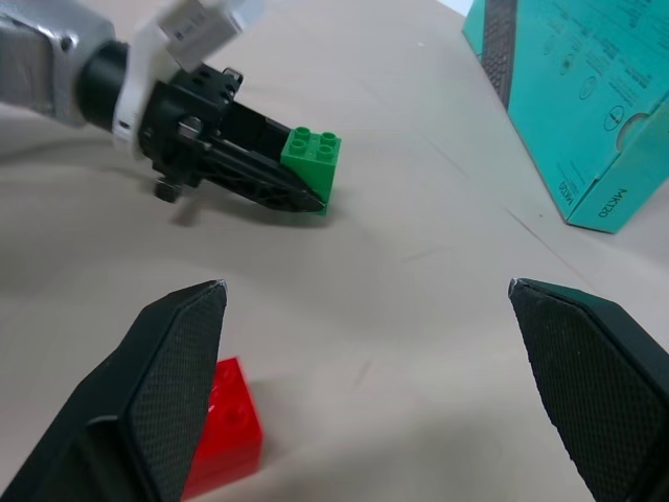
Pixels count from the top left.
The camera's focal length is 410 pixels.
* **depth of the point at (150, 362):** 63 millimetres.
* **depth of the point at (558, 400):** 81 millimetres.
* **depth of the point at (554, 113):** 322 millimetres.
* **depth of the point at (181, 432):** 72 millimetres.
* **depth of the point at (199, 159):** 216 millimetres.
